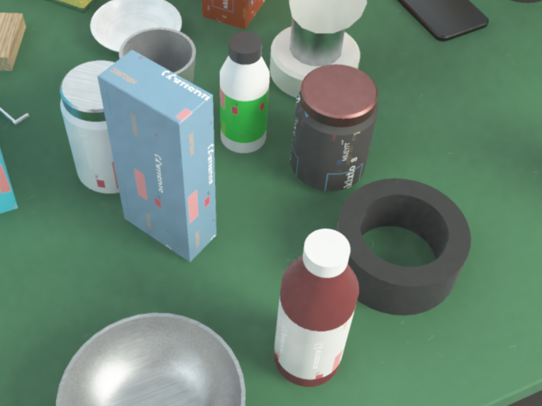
- the bottle located at column 244, row 94 camera range (metres): 0.673
- estimated depth of point column 340, row 329 (metres): 0.521
- camera-to-bowl located at column 132, row 18 distance (metres): 0.850
- farthest of the hex key located at column 7, row 115 and point column 338, row 110: hex key located at column 7, row 115
- the jar located at column 333, row 127 ↔ the bottle located at column 244, row 94 distance (metres): 0.092
